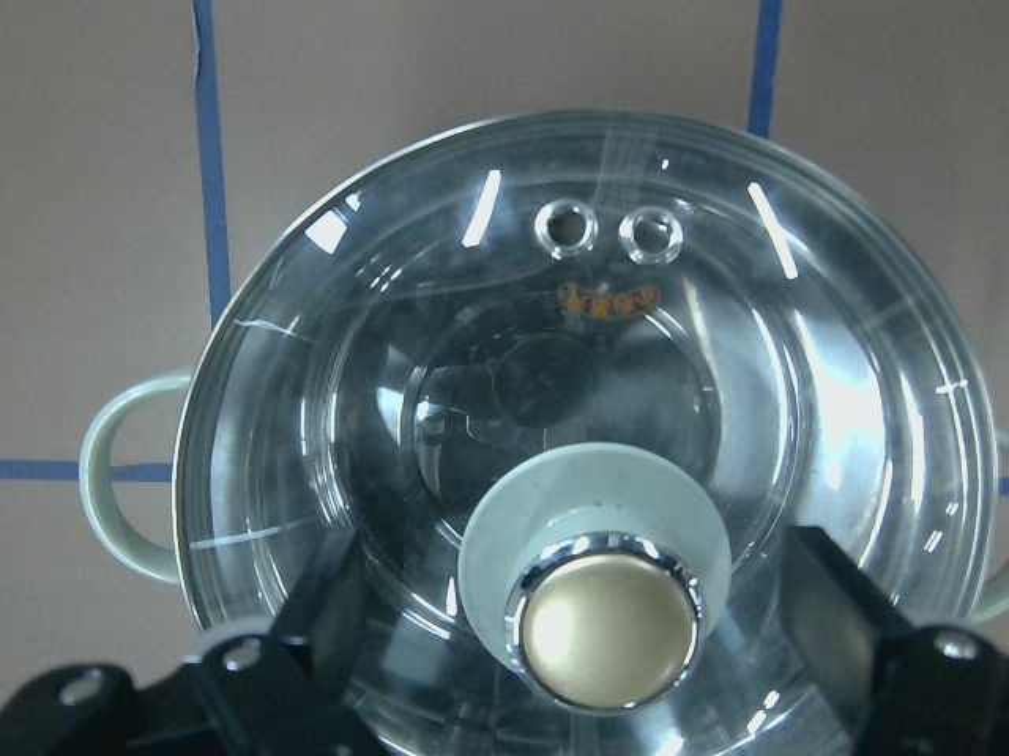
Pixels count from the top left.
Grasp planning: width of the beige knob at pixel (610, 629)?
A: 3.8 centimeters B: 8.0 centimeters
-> A: 3.8 centimeters
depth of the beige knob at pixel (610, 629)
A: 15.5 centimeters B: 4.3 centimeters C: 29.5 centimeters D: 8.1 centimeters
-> A: 15.5 centimeters
